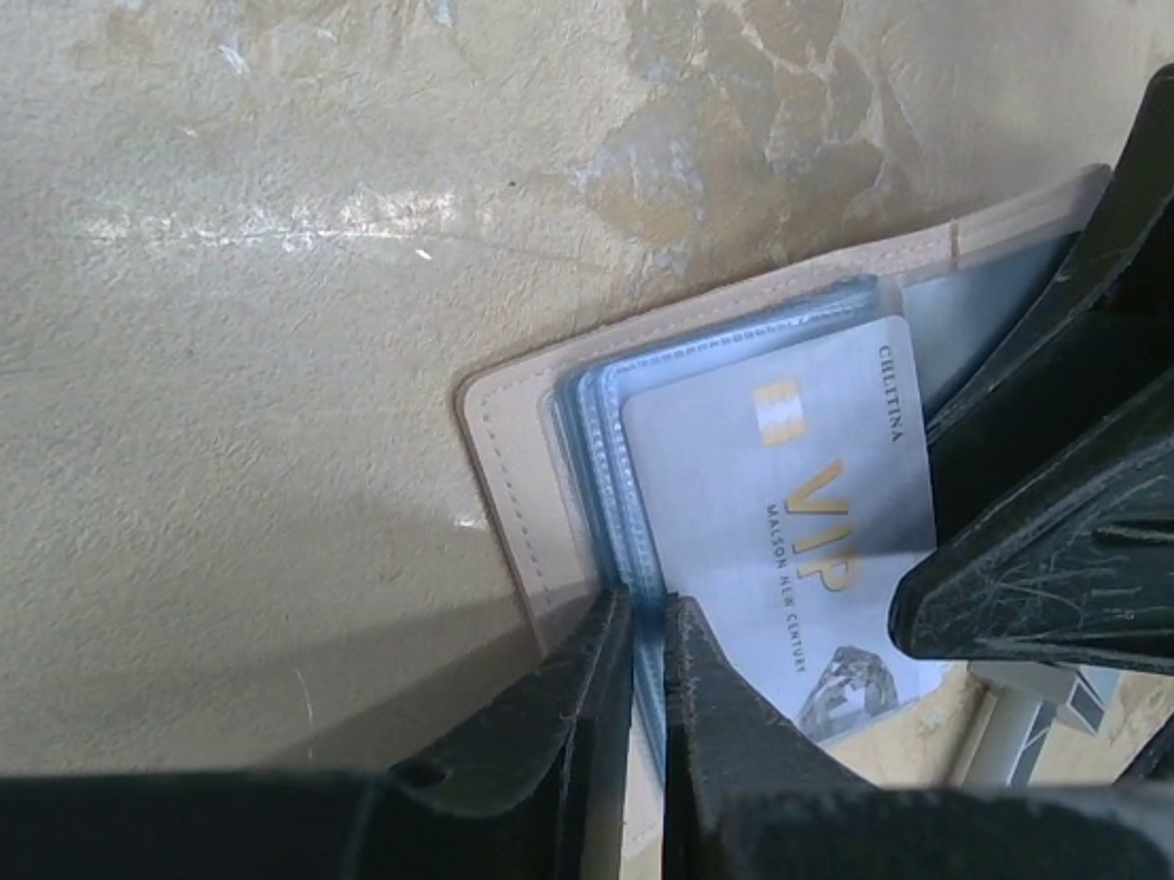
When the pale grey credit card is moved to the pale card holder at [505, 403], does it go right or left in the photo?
Left
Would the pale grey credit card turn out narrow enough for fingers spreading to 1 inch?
Nope
